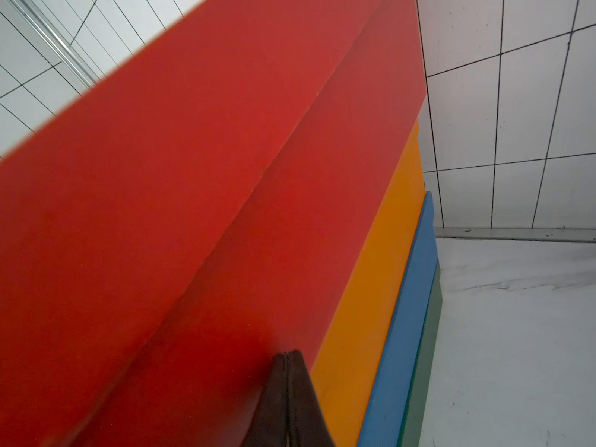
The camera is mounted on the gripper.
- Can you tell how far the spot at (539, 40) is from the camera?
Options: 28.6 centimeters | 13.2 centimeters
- 28.6 centimeters
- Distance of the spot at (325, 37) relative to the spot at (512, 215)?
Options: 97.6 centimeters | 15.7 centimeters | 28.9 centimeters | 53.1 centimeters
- 53.1 centimeters
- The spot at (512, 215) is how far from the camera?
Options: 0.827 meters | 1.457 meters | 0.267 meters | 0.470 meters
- 0.470 meters
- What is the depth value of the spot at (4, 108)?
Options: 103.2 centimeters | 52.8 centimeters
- 52.8 centimeters
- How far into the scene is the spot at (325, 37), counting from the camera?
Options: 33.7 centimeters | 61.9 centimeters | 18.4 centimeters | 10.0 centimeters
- 10.0 centimeters
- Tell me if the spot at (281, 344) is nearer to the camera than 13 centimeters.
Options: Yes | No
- Yes
